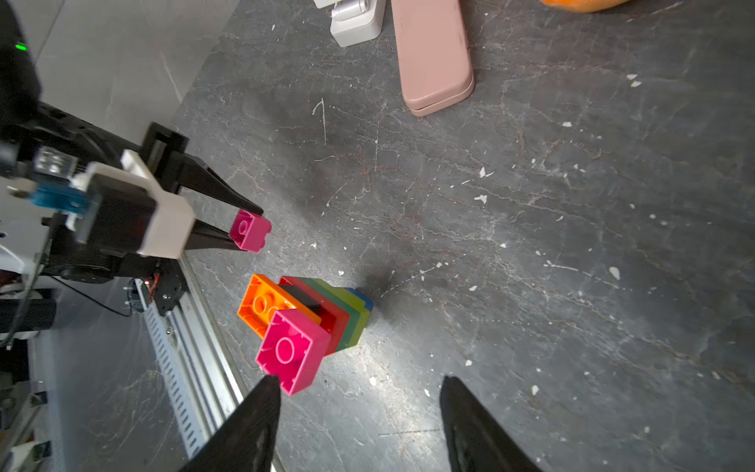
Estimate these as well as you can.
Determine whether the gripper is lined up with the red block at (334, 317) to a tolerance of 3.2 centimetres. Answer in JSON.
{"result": false}
